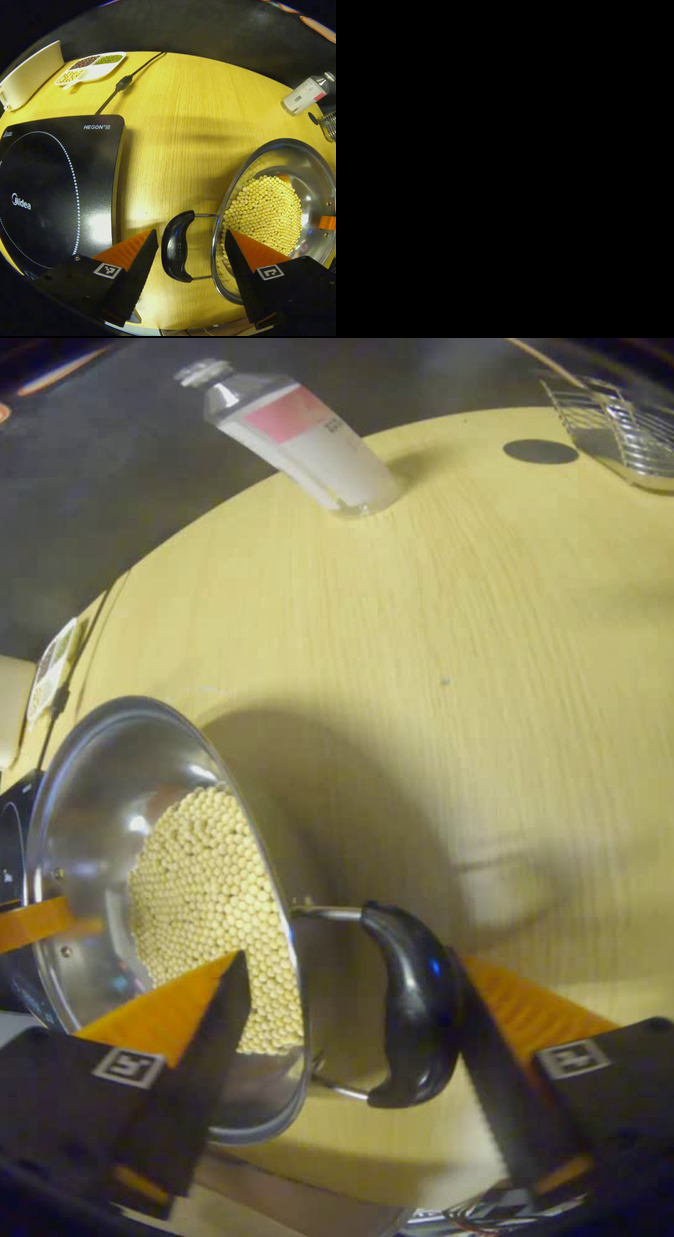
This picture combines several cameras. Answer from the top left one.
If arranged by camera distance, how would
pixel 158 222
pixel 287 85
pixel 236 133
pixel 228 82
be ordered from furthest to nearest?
pixel 287 85, pixel 228 82, pixel 236 133, pixel 158 222

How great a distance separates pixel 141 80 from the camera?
242mm

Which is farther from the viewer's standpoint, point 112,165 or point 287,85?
point 287,85

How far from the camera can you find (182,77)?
0.820 feet

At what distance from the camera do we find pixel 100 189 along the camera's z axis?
0.135 m

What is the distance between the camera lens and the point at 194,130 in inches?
8.45

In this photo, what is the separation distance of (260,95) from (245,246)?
1.122 ft

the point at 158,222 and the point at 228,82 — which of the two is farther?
the point at 228,82

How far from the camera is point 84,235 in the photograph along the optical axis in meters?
0.118

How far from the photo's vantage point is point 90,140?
148mm

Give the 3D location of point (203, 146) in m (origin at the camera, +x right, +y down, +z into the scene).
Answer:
(0.050, -0.035, 0.208)

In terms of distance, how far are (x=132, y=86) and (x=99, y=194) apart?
0.223m

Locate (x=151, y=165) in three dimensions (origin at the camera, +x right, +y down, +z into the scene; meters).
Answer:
(-0.021, -0.004, 0.194)

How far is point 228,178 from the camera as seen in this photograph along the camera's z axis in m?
0.196

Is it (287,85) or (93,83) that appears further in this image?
(287,85)

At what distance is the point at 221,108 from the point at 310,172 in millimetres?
204

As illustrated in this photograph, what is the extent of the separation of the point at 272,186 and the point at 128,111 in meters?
0.259

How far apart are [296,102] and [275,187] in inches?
9.80

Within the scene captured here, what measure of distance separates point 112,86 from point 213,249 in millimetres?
318

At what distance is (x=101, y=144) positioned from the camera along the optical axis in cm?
14.8

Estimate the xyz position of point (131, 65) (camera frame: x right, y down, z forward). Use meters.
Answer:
(-0.096, -0.258, 0.255)

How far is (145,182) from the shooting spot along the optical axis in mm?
186

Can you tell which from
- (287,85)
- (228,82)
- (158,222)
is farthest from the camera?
(287,85)
